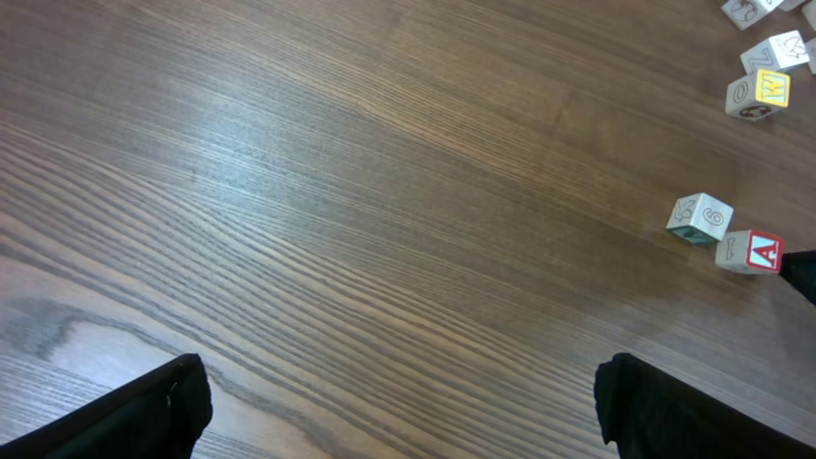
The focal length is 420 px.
**Along the approach direction, how far is the yellow block past the fingertips?**
roughly 299mm

**Is the cube seen at (701, 214) less than 510mm away from the gripper tips or not? (Y/N)**
Y

**Camera frame question: should the TCP go up or down to point at the yellow block?**
up

**Find the left/right offset of the yellow block relative to the tips of the gripper.**
right by 309mm

